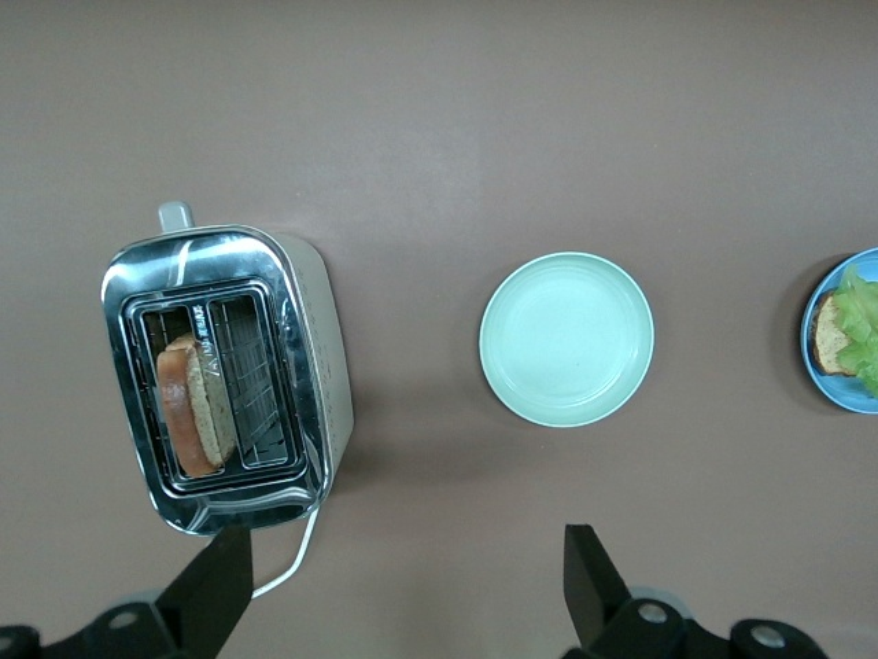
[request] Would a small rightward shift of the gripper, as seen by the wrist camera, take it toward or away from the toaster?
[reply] Away from
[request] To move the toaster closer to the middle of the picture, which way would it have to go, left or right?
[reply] Right
